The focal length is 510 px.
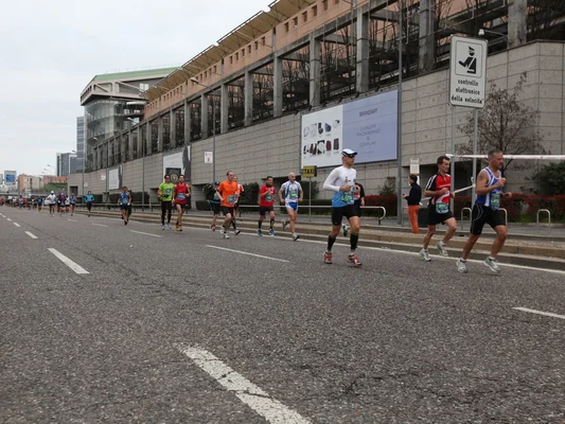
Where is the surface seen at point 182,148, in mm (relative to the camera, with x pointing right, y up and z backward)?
(-11196, 7085, -57143)

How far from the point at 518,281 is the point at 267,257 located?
404 centimetres

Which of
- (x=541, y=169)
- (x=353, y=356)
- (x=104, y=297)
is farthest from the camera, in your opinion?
(x=541, y=169)

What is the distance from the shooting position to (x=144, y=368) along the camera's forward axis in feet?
9.78

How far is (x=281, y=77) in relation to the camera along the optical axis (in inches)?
1588

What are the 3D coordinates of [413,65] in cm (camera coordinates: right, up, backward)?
(796, 890, -3105)

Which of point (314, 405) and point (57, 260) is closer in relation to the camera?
point (314, 405)

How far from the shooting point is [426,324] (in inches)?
162

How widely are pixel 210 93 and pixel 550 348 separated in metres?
51.3

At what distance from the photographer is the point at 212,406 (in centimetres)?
244

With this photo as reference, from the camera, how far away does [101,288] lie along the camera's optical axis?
5.56 m

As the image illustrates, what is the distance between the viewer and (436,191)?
902 cm

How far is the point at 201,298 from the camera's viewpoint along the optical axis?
16.7ft

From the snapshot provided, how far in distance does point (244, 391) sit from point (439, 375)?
113cm

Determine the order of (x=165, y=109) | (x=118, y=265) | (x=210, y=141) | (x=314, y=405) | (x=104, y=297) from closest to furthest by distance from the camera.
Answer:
(x=314, y=405)
(x=104, y=297)
(x=118, y=265)
(x=210, y=141)
(x=165, y=109)

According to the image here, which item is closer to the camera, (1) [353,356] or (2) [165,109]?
(1) [353,356]

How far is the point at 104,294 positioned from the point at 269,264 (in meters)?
3.09

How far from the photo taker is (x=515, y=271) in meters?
7.66

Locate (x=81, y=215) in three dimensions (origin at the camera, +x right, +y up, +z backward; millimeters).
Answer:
(-14198, -260, -35750)

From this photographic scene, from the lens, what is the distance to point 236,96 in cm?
4978

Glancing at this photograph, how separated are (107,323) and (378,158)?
26.7 metres

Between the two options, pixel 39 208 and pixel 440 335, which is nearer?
pixel 440 335

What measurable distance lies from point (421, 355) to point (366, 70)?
30.7 metres
